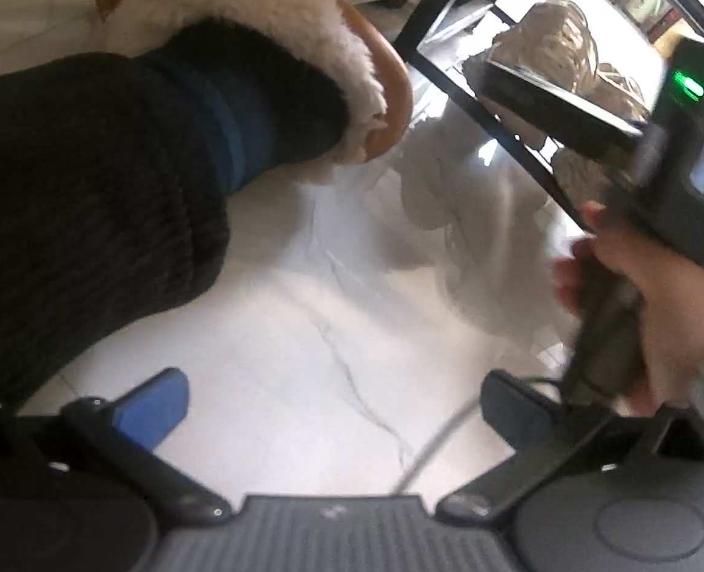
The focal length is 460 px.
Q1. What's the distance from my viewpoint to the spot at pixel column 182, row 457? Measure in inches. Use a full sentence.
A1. From the viewpoint of this photo, the spot at pixel column 182, row 457 is 8.1 inches away.

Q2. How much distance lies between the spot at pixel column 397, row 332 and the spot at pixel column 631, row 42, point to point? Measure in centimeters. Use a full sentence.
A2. Between the spot at pixel column 397, row 332 and the spot at pixel column 631, row 42, the distance is 212.8 centimeters.

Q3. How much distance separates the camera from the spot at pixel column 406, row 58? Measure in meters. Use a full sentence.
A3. Relative to the camera, the spot at pixel column 406, row 58 sits at a depth of 0.358 meters.

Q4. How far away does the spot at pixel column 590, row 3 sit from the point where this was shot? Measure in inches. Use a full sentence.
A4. The spot at pixel column 590, row 3 appears at a camera distance of 58.8 inches.

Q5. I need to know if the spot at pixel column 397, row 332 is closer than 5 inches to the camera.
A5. no

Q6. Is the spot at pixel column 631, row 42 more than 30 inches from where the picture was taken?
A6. yes

